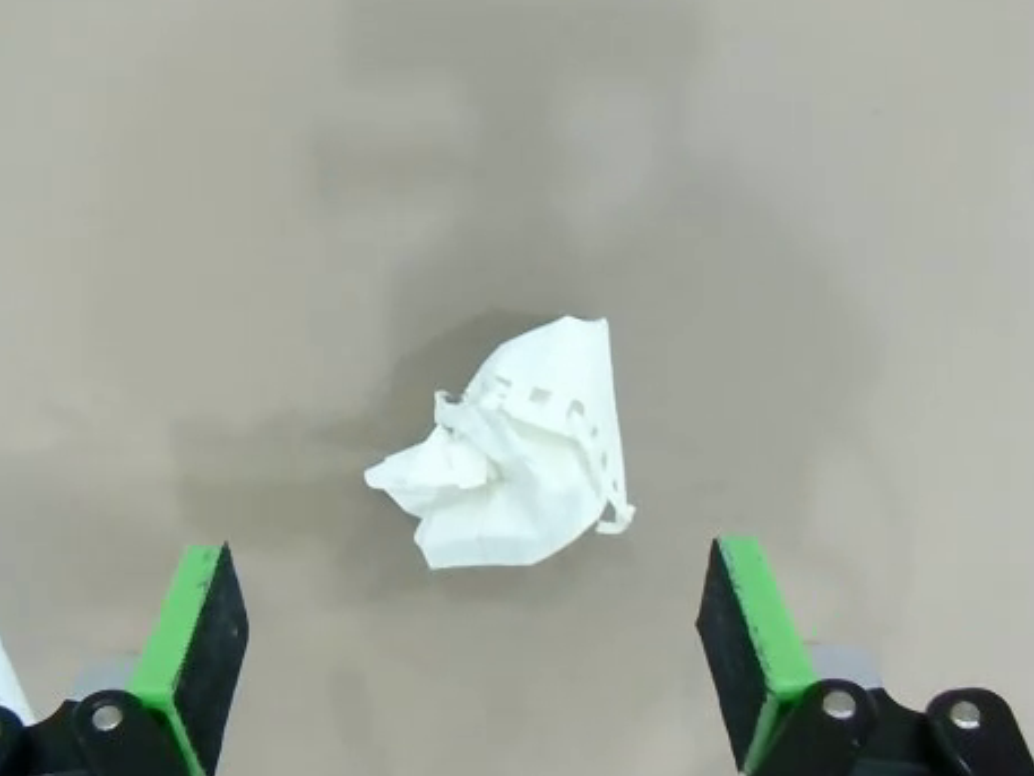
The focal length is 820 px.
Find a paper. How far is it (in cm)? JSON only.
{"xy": [514, 473], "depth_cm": 17.1}
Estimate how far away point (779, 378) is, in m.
0.184
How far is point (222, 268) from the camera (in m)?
0.185
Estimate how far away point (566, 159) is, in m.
0.179
